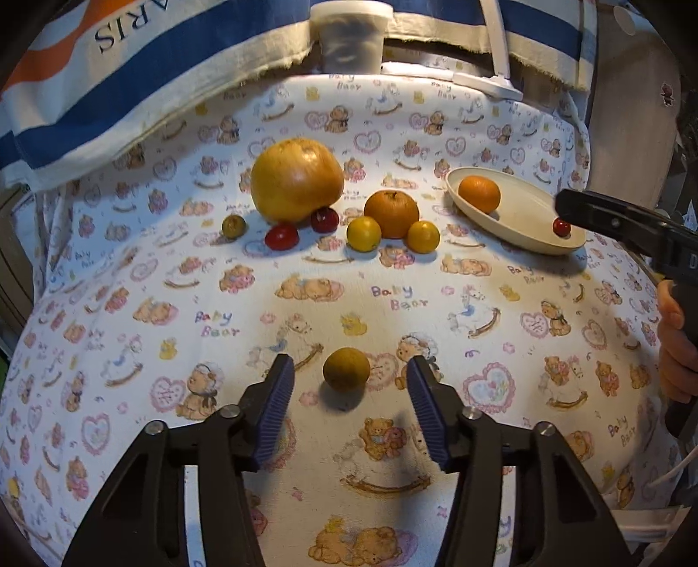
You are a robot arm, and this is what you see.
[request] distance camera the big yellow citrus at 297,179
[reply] Looks like 19.4 centimeters.
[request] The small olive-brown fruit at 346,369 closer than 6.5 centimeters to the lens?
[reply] no
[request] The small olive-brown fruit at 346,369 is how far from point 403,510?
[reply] About 7.8 centimeters apart.
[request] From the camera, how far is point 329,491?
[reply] 10.0 centimeters.
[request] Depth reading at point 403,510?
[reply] 9.2 centimeters, roughly.
